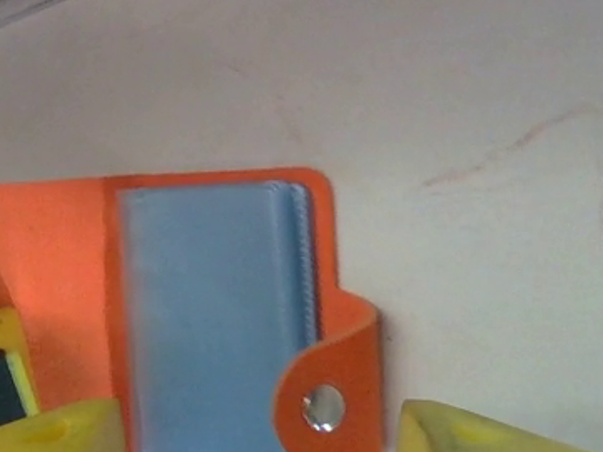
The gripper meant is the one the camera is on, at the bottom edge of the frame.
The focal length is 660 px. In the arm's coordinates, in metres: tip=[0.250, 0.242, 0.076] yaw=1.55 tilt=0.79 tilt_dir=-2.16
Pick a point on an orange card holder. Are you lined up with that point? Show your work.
Orange card holder: pixel (37, 247)
Where the gripper would land if lowered vertically: (449, 337)
Gap right in the image ≈ -0.119 m
Gap up in the image ≈ 0.011 m
Image right, in the arm's axes = (cos(yaw), sin(yaw)) = (cos(1.55), sin(1.55)) = (0.021, 1.000)
Image up, in the arm's axes = (-sin(yaw), cos(yaw)) = (-1.000, 0.021)
Move = gap right · image right + gap up · image up = -0.119 · (0.021, 1.000) + 0.011 · (-1.000, 0.021) = (-0.013, -0.119) m
New position = tip + move = (0.250, 0.242) + (-0.013, -0.119) = (0.237, 0.123) m
Distance to move = √((-0.013)² + (-0.119)²) = 0.120 m
Lined up (within 0.02 m)? 0.120 ≥ 0.02, so no
